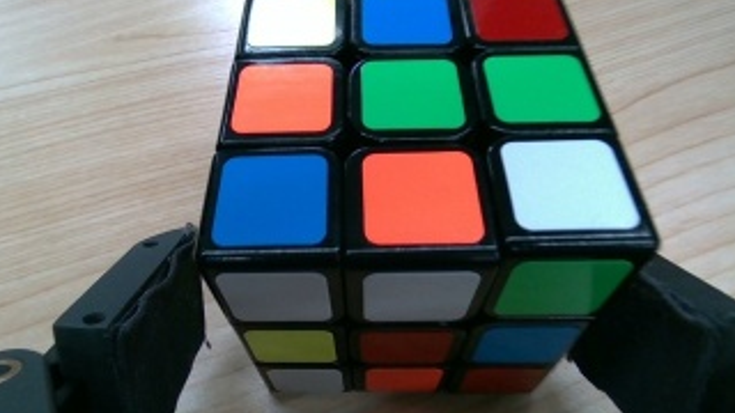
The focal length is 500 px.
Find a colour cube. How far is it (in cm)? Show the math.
Location: (426, 235)
Edges: (207, 190), (637, 190)
Apparent size = 637 - 207 = 430 px
Actual size ≈ 5.2 cm
Distance from the camera = focal length × actual size / apparent size = 500 × 5.2 / 430 = 6.0 cm
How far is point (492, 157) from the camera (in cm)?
6.3
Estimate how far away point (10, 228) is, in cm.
13.6
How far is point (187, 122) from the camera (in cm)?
15.5
